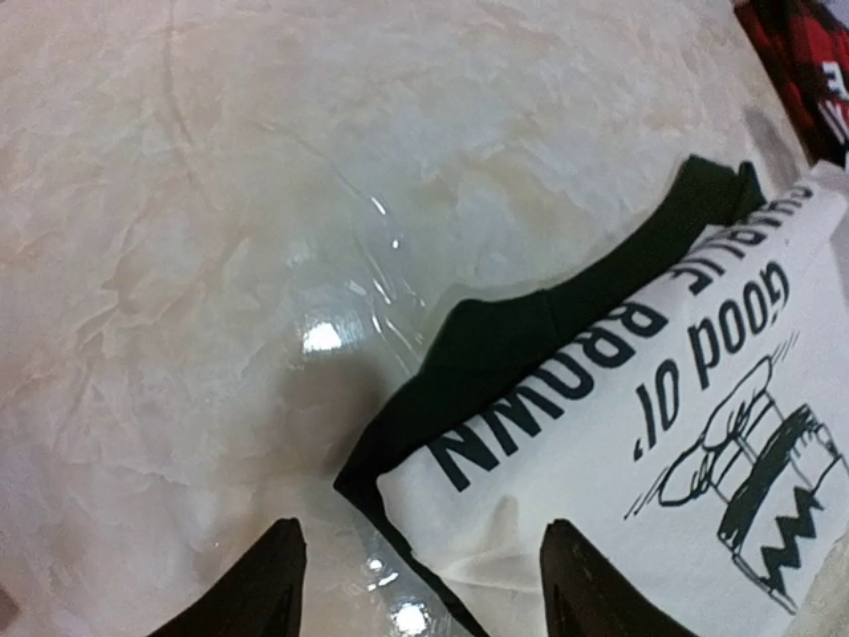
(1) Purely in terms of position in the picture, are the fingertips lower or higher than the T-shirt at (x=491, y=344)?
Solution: The fingertips are lower in the picture.
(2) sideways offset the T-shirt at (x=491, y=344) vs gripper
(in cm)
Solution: Maybe 2.4 cm to the right.
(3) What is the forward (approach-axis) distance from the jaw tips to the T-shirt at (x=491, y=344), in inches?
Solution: 3.0 in.
